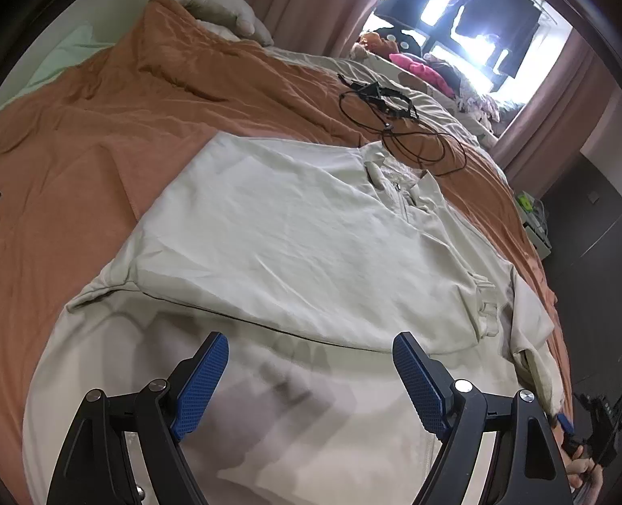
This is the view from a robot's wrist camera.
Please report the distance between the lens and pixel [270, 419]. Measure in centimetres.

Approximately 15.0 centimetres.

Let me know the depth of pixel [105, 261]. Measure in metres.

Approximately 0.172 metres.

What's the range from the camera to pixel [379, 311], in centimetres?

Approximately 25.3 centimetres.

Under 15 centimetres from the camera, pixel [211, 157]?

No.

